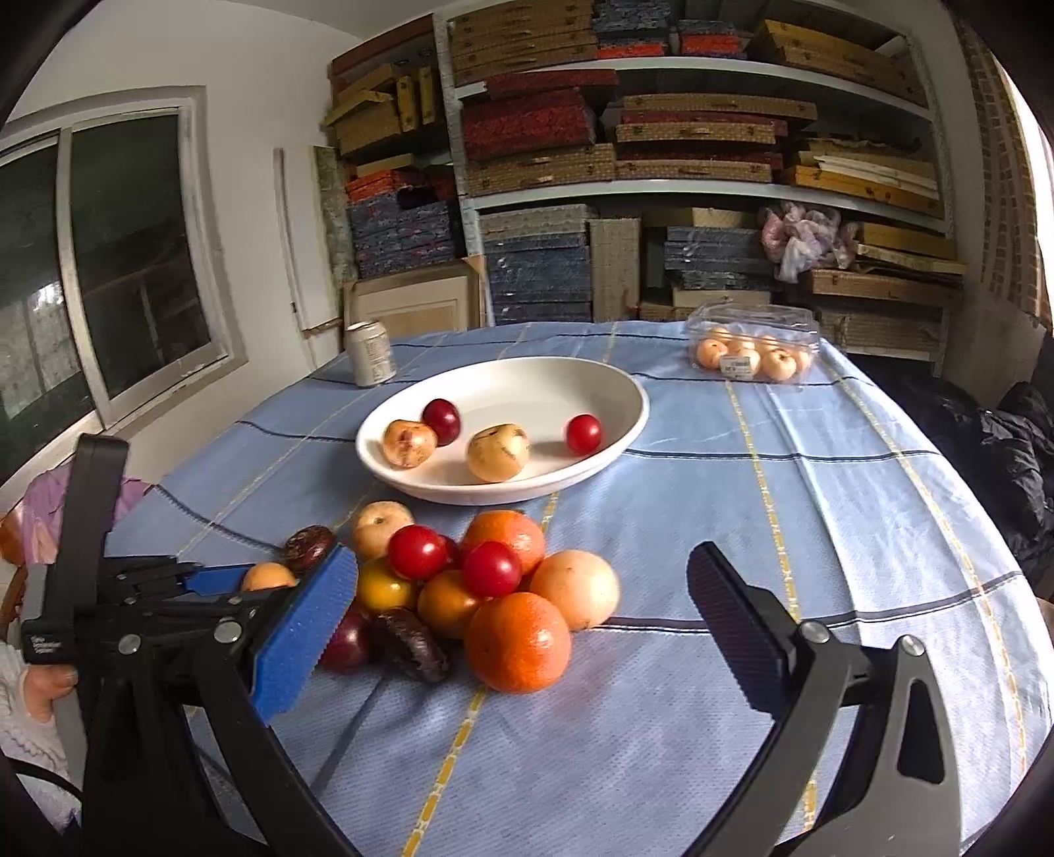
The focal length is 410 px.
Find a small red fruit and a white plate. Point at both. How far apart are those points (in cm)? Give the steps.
Small red fruit: pixel (492, 572), depth ≈ 17.9 cm
White plate: pixel (535, 394), depth ≈ 43.8 cm
Gap in the image plane ≈ 11.0 cm
Depth gap = 43.8 − 17.9 = 25.9 cm
Straight-line distance = √(gap in the image plane² + depth gap²) = √(11.0² + 25.9²) = 28.1 cm
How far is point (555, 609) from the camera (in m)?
0.167
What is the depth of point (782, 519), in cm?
23.0
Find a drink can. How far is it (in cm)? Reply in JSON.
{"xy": [367, 346], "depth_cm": 53.4}
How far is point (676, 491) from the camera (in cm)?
27.8
